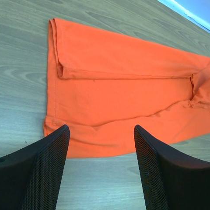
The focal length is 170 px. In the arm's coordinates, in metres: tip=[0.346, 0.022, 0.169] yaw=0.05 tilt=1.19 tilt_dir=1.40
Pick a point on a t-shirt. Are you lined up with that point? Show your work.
T-shirt: at (120, 91)
Spot straight below the gripper: (59, 137)
Gap right in the picture: about 0.119 m
Gap up in the picture: about 0.097 m
Picture right, in the arm's axes = (cos(yaw), sin(yaw)) = (cos(0.05), sin(0.05)) = (0.999, 0.050)
Picture up, in the arm's axes = (-sin(yaw), cos(yaw)) = (-0.050, 0.999)
Move = gap right * picture right + gap up * picture up = 0.119 * (0.999, 0.050) + 0.097 * (-0.050, 0.999) = (0.114, 0.103) m
Goal = tip + move = (0.346, 0.022) + (0.114, 0.103) = (0.460, 0.125) m
Length of the move = sqrt(0.114^2 + 0.103^2) = 0.154 m
Lined up (within 0.02 m)? 0.154 >= 0.02, so no
